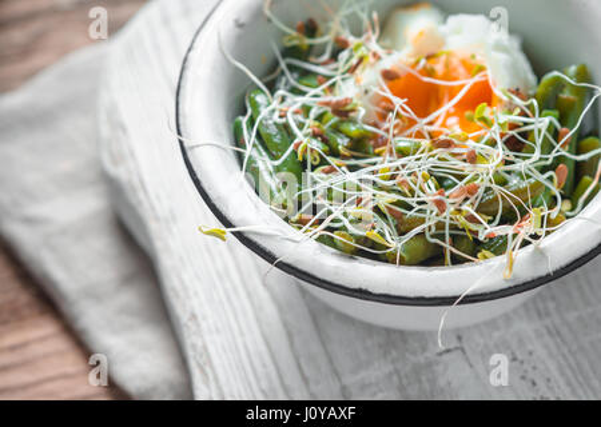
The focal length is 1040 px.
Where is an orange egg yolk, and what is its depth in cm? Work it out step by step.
Position in the image: (442, 92)
Endpoints: (390, 90), (493, 92)
Span in the image = sqrt((493 - 390)^2 + (92 - 90)^2) = 103 px
Actual span ≈ 3.2 cm
Depth = focal length * actual span / span in the image = 1040 * 3.2 / 103 = 32.3 cm
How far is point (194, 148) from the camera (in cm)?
29.9
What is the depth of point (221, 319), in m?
0.35
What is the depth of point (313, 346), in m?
0.34
